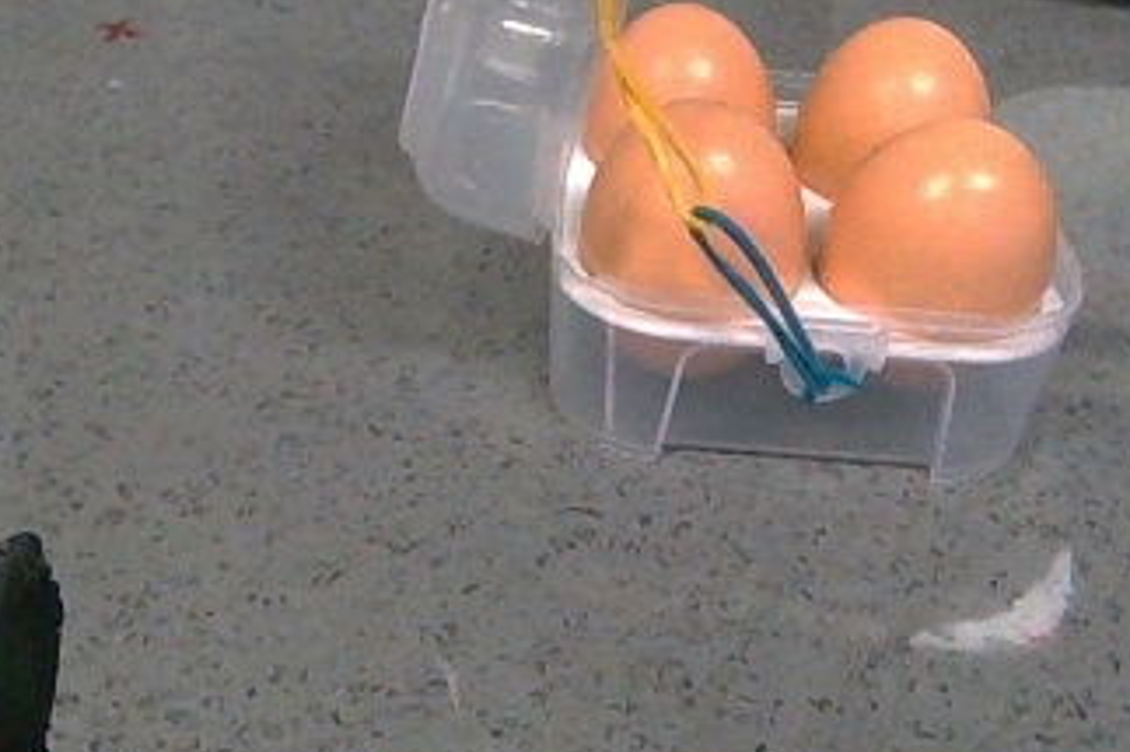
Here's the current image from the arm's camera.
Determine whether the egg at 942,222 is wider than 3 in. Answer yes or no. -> No
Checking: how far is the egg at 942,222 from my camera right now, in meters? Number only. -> 0.245
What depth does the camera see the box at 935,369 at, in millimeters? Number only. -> 250
